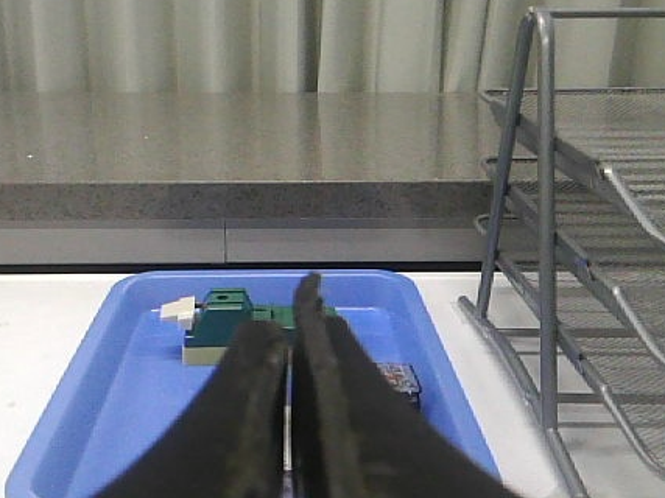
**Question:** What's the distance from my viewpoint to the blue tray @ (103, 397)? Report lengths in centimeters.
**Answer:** Roughly 52.8 centimeters.

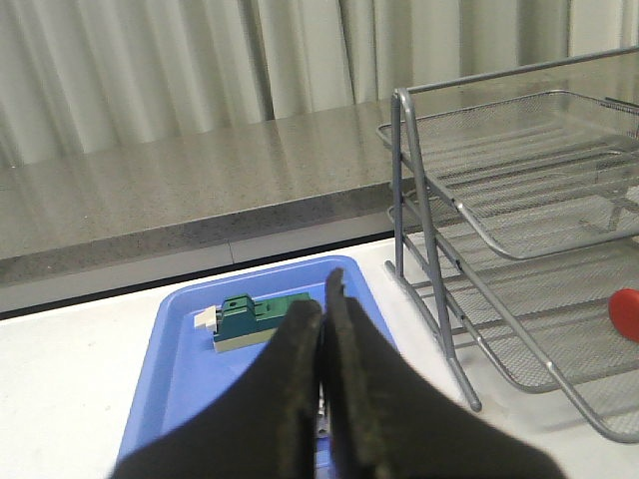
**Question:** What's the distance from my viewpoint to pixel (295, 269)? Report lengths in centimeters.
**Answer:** Roughly 66.7 centimeters.

